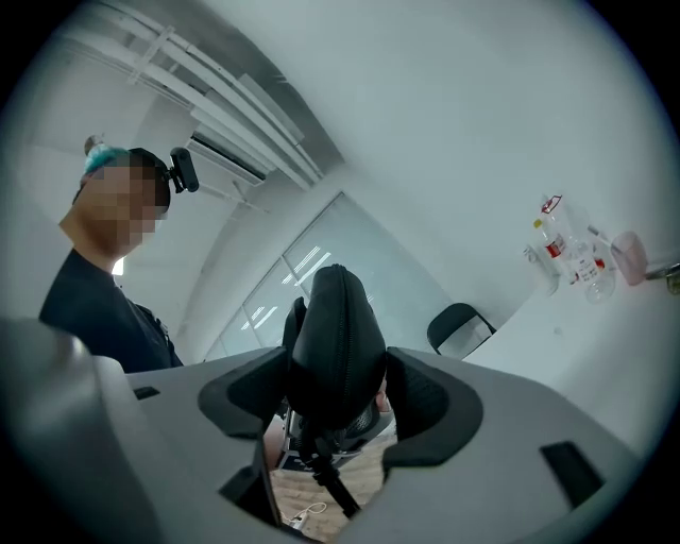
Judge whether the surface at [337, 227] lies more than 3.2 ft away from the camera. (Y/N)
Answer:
Y
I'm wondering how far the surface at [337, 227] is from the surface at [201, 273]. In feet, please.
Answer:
That's roughly 9.6 ft.
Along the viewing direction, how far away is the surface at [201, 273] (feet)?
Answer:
The camera is 8.7 ft from the surface at [201, 273].
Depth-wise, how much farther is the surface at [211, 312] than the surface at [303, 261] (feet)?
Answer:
Estimated 2.4 ft.
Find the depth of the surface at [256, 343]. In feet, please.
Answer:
7.0 ft.
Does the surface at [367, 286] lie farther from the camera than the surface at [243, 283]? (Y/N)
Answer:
N
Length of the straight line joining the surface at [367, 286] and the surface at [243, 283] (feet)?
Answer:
My estimate is 6.3 ft.
